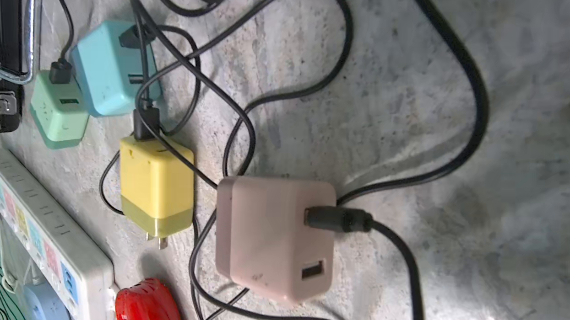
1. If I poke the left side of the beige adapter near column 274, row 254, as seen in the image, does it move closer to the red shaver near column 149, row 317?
no
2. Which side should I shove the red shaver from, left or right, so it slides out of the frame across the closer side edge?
right
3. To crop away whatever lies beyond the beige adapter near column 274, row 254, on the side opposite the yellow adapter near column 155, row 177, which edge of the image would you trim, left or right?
right
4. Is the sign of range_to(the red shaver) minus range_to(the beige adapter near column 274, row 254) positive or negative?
positive
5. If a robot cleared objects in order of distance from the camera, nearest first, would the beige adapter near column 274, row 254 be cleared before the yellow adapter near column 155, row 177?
yes
